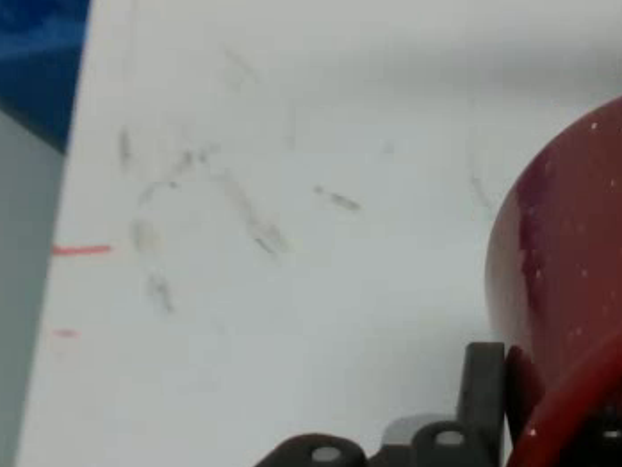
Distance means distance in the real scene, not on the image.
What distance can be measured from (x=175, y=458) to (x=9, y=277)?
323mm

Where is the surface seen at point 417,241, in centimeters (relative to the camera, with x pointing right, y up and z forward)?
(4.4, -0.3, 44.3)

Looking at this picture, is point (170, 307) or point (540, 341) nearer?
point (540, 341)

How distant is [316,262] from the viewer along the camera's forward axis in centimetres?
45.7

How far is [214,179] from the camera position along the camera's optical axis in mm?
495

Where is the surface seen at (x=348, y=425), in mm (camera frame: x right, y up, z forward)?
(15, -76, 424)

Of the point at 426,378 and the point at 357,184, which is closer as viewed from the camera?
the point at 426,378

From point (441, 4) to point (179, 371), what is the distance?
0.655 feet

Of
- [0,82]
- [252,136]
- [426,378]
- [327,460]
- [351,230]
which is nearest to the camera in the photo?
[327,460]

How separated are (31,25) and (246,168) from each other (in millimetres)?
244

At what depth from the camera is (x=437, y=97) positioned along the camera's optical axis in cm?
46.7

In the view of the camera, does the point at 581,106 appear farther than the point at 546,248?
Yes

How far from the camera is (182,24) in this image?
0.54 meters

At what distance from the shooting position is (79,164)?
1.737ft

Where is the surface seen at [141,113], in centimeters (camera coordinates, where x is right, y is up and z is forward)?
(-8.2, 5.8, 52.6)

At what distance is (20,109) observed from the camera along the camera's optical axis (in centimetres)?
73.7

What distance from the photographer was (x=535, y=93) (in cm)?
45.0

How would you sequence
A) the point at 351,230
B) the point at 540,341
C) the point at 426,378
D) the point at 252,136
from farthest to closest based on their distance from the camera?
the point at 252,136 → the point at 351,230 → the point at 426,378 → the point at 540,341

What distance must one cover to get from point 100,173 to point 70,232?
3.2cm

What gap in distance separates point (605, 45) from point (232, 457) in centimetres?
22.8

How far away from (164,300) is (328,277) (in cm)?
7.9

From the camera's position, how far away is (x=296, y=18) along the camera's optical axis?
0.51 meters

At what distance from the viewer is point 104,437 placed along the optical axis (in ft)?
1.53
